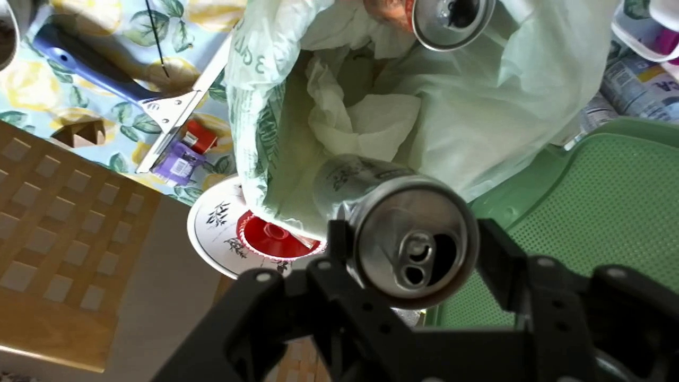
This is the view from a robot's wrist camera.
Operator: the depth at the squeegee located at (90, 69)? No need to be exact.
Robot: 44 cm.
Operator: closest to cam between the spot at pixel (448, 63) and the orange can located at (451, 24)?
Robot: The orange can located at (451, 24).
Operator: Looking at this photo, what's the depth of the spot at pixel (628, 166)? No need to be exact.
Robot: 23 cm.
